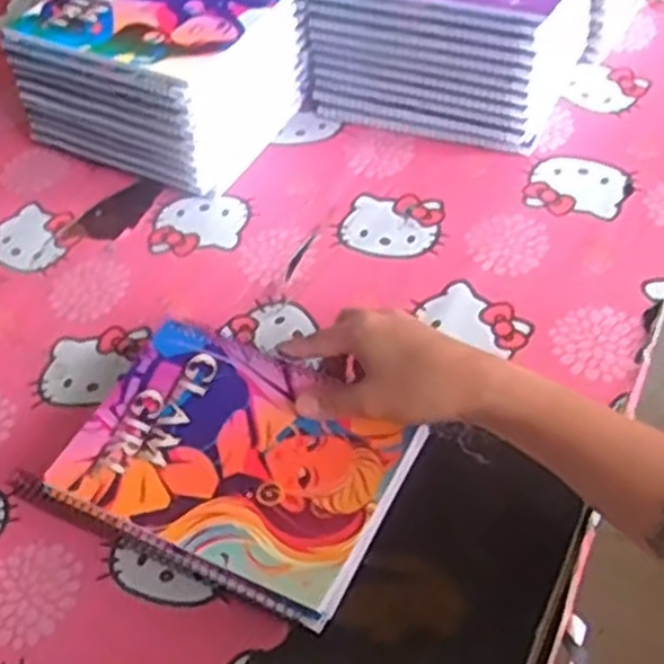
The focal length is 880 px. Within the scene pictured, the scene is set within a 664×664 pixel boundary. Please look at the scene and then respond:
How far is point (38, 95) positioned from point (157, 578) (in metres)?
0.46

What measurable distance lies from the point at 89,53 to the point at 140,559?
413 mm

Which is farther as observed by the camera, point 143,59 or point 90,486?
point 143,59

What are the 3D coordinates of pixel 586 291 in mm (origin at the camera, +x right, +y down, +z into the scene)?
(188, -29, 664)

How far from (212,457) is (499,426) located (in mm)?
179

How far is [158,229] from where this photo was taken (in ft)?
2.45

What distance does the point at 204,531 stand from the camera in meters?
0.51

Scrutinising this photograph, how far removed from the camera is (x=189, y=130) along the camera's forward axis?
699 mm

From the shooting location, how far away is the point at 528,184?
29.55 inches

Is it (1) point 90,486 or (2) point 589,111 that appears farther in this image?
(2) point 589,111

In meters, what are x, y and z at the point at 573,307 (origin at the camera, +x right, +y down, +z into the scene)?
(0.175, -0.017, 0.653)

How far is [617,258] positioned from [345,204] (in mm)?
220

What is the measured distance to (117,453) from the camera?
55.3 cm

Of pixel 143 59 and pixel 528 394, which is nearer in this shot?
pixel 528 394

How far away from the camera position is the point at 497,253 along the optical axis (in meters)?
0.70

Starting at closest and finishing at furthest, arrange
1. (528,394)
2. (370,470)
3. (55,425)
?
(528,394), (370,470), (55,425)

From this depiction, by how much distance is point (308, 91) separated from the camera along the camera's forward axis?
83.7cm

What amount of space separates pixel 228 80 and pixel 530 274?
0.937ft

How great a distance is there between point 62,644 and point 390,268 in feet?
1.20

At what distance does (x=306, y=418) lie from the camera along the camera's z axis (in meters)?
0.56

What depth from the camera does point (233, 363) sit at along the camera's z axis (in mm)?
595

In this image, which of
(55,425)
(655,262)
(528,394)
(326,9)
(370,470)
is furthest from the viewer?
(326,9)

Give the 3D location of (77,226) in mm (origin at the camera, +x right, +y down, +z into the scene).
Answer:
(-219, -91, 753)
